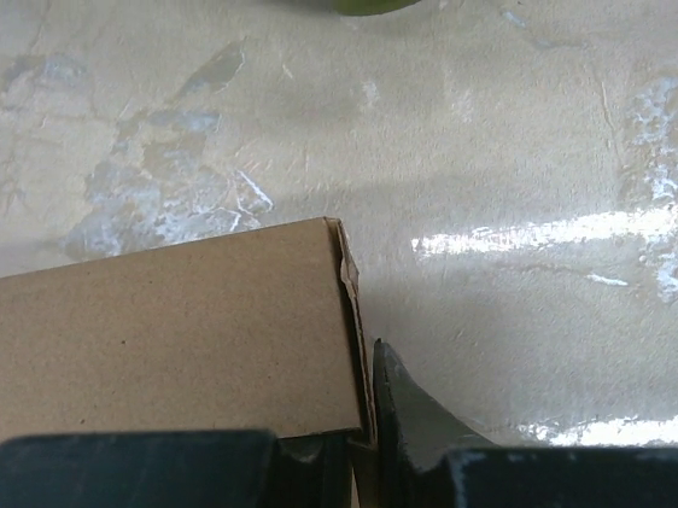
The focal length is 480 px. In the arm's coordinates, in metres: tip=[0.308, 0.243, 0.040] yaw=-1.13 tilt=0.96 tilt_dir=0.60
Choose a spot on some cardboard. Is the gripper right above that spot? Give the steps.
Cardboard: pixel (232, 331)
Where the gripper would land: (364, 354)
Gap right in the image ~ -0.013 m
Gap up in the image ~ 0.008 m
Image right, in the arm's axes = (cos(yaw), sin(yaw)) = (cos(-1.13), sin(-1.13)) = (0.427, -0.904)
Image up, in the arm's axes = (-sin(yaw), cos(yaw)) = (0.904, 0.427)
Move = gap right * image right + gap up * image up = -0.013 * (0.427, -0.904) + 0.008 * (0.904, 0.427) = (0.002, 0.015) m
New position = tip + move = (0.308, 0.243) + (0.002, 0.015) = (0.310, 0.258) m
Distance to move = sqrt(0.002**2 + 0.015**2) = 0.015 m
Lined up (within 0.02 m)? 0.015 < 0.02, so yes
